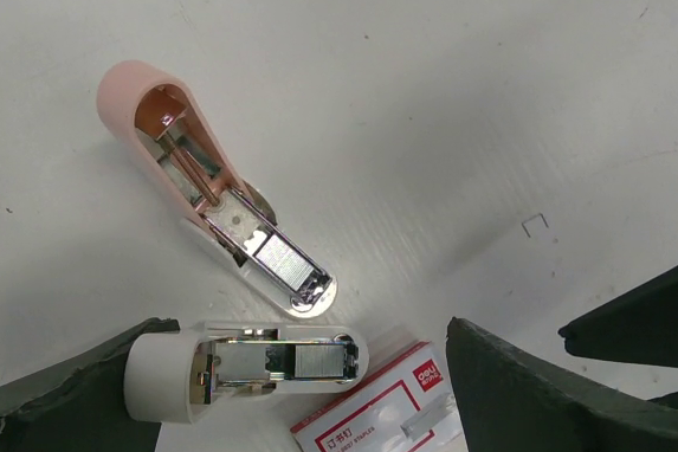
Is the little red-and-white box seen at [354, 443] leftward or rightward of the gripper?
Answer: right
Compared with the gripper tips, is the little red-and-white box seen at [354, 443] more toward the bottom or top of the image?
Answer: bottom
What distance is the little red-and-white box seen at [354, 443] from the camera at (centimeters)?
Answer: approx. 17.8 centimeters
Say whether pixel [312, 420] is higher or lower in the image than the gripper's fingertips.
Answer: lower
